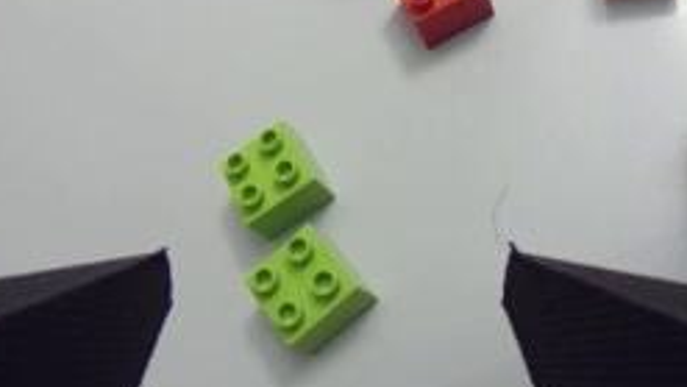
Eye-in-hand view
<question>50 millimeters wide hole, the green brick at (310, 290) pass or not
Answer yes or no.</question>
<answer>Yes.</answer>
